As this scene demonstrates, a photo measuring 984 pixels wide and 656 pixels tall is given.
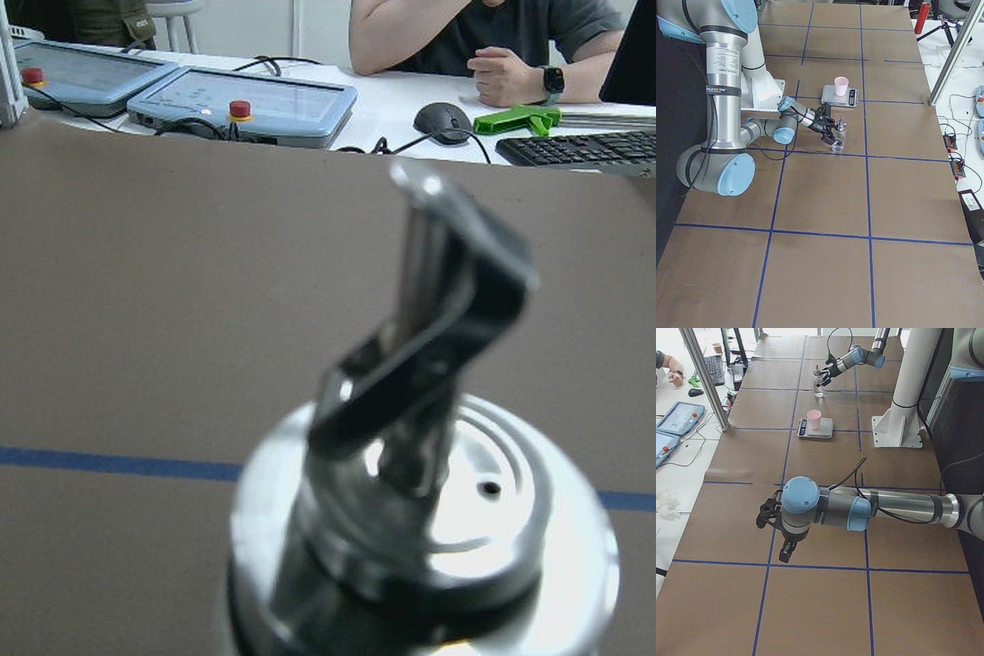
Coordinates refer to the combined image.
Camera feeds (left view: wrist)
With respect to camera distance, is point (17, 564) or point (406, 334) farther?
point (17, 564)

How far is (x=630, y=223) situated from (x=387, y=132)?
493 millimetres

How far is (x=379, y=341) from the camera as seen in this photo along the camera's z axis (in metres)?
0.10

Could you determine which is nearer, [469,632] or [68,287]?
[469,632]

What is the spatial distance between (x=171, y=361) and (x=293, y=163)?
0.29 m

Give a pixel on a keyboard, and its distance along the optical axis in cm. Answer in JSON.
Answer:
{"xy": [647, 146], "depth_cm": 91.9}

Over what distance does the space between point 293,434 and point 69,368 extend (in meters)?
0.27

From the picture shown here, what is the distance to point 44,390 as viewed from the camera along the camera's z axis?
33.2 cm

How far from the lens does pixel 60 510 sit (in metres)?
0.28

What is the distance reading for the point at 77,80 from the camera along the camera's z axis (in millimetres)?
961

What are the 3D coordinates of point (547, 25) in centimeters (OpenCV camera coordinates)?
(42.6, -58.9, 121.3)

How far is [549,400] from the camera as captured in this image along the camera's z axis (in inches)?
13.72

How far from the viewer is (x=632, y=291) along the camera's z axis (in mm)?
445

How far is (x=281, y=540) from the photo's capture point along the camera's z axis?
0.300 feet

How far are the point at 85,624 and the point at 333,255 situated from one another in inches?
11.52

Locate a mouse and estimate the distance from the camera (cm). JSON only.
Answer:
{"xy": [446, 119], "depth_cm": 94.4}

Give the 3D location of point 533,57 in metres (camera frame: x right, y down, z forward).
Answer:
(0.409, -0.537, 1.244)

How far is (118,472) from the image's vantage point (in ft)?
0.96

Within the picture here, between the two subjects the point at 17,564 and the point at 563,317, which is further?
the point at 563,317
